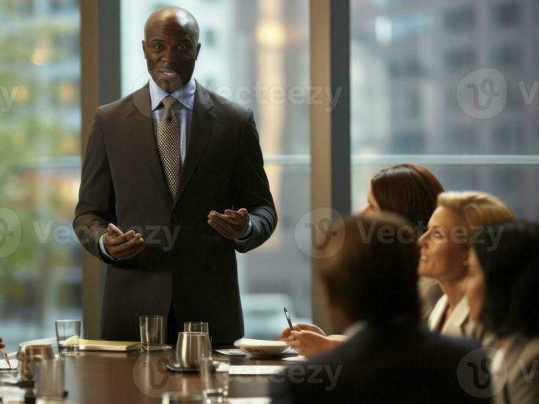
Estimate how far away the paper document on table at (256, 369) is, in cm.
271.1
